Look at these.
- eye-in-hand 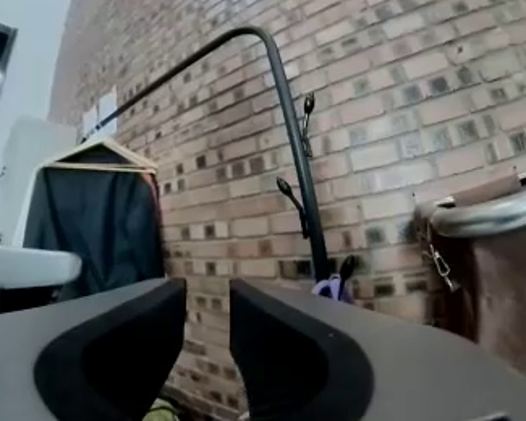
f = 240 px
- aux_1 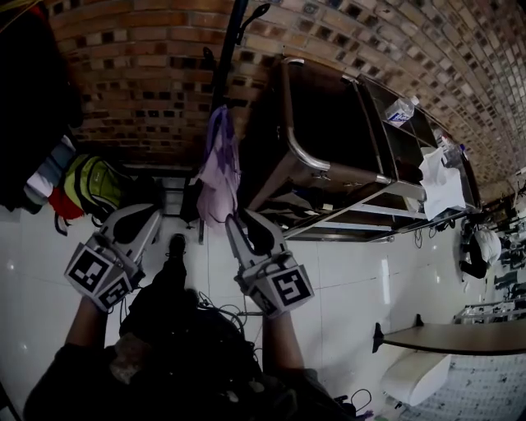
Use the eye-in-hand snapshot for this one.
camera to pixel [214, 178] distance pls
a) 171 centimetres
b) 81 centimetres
b
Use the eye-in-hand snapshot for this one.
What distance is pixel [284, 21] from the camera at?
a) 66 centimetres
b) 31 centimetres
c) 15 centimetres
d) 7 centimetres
a
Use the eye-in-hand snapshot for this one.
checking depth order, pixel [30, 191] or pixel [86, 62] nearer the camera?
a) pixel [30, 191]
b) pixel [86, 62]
a
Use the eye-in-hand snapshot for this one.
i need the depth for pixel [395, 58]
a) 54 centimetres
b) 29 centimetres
a
